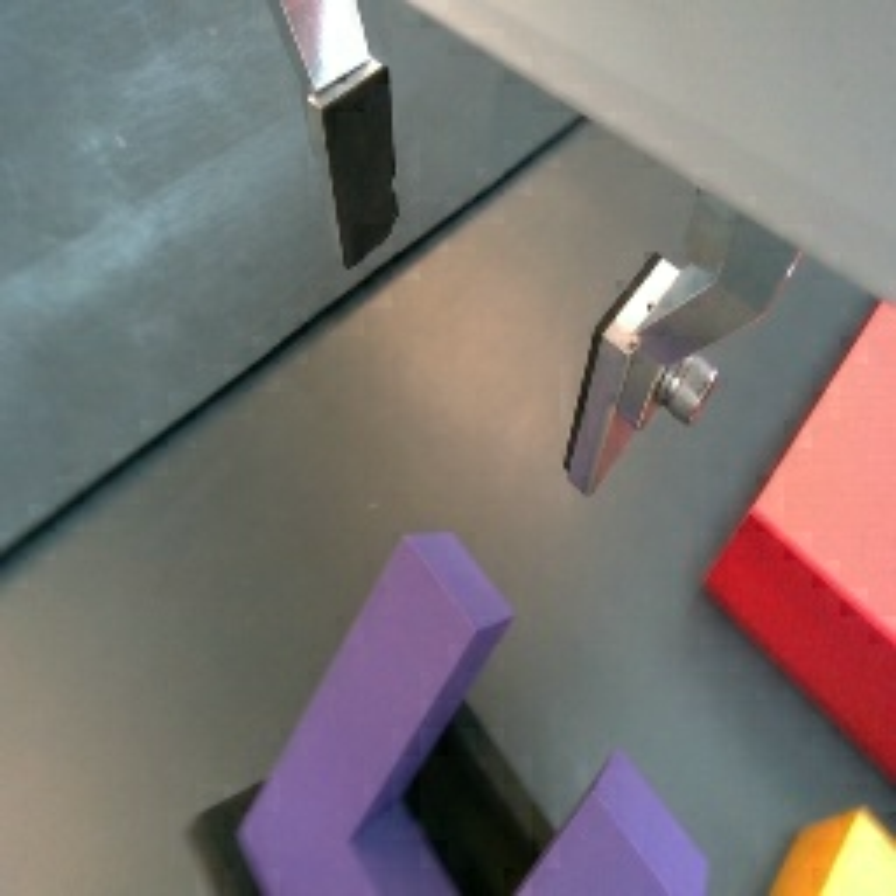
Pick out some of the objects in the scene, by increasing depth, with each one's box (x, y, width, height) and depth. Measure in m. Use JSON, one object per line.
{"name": "purple U-shaped block", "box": [238, 536, 273, 360], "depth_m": 0.163}
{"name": "black base", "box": [192, 707, 361, 189], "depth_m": 0.175}
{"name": "red block", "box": [707, 304, 189, 476], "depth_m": 0.202}

